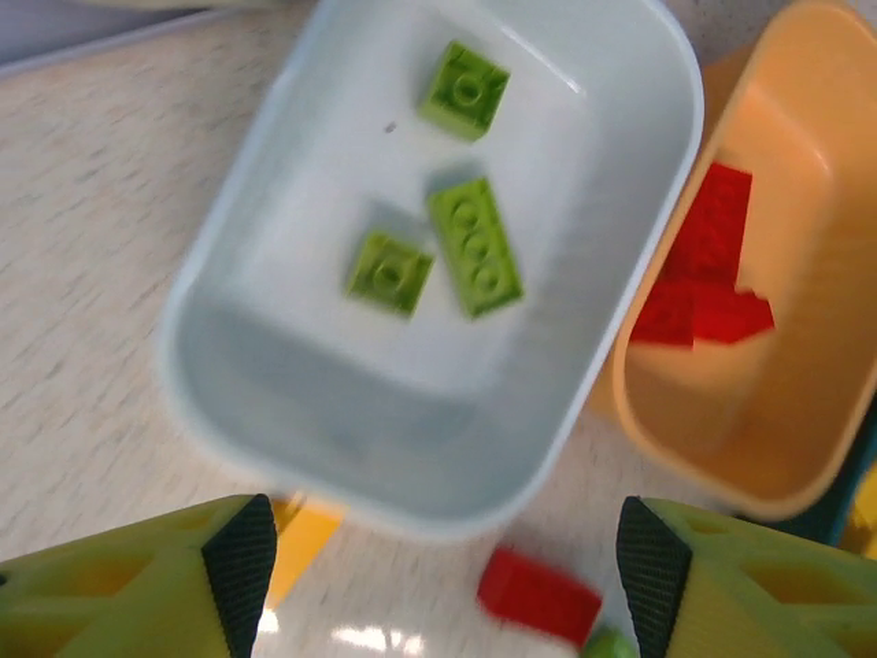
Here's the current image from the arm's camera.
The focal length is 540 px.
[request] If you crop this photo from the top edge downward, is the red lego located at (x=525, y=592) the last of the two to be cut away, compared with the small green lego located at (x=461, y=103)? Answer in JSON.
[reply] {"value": "yes"}
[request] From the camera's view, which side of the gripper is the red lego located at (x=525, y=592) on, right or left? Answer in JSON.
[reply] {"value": "right"}
